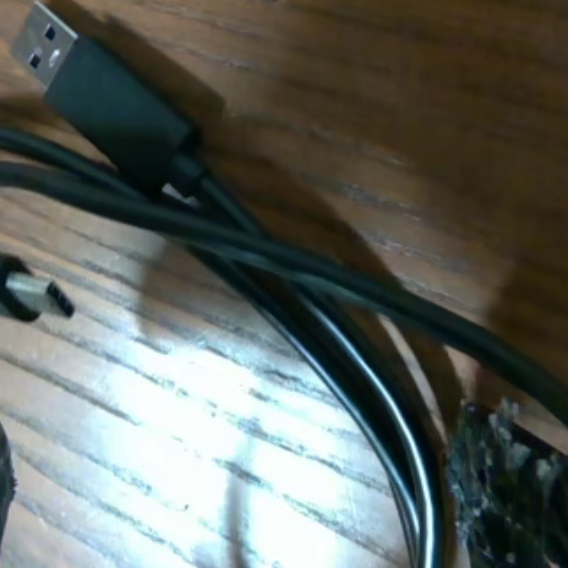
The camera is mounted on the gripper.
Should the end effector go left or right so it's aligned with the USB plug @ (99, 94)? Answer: left
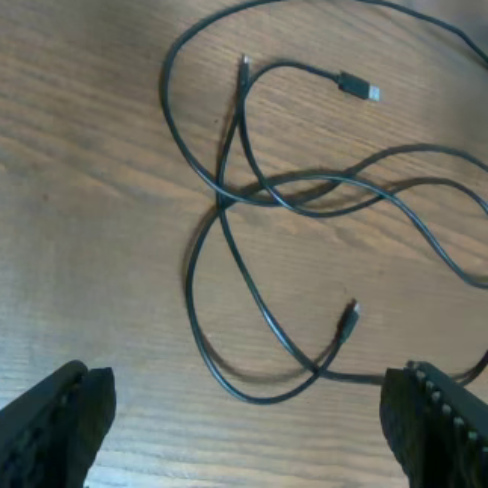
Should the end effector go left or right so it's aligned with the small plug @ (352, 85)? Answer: right
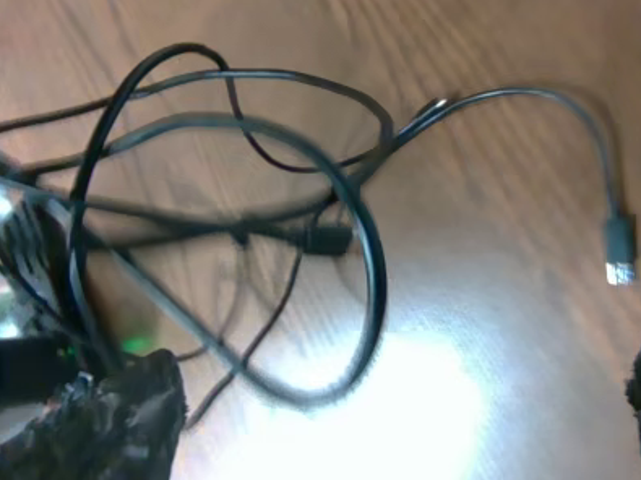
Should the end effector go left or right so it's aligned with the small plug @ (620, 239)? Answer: right
